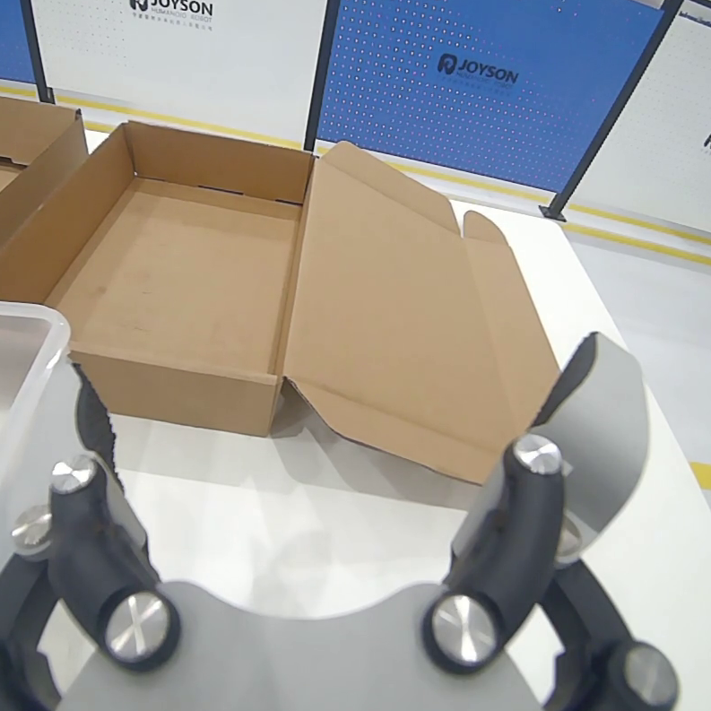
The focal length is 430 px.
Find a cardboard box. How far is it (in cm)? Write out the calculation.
Location: (208, 270)
Edges: (12, 236), (545, 338)
Size in pixels = sqrt((545 - 12)^2 + (338 - 236)^2) = 543 px
Actual size: about 48.2 cm
Depth = focal length * actual size / size in pixels = 430 * 48.2 / 543 = 38.2 cm
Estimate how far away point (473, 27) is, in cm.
188.9
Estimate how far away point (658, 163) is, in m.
2.17
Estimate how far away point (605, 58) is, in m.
1.89
